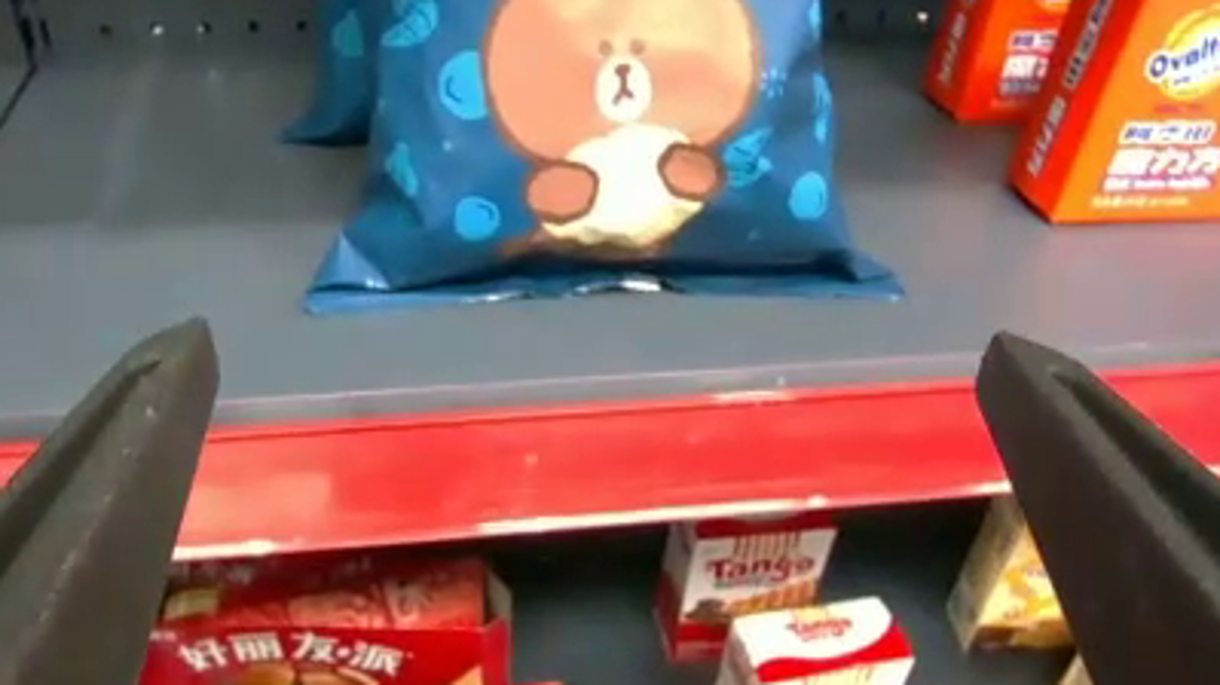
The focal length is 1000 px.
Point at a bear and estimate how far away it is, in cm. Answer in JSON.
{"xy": [622, 47], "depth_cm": 29.8}
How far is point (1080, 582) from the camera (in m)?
0.103
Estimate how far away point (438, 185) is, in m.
0.307
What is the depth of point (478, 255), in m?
0.320
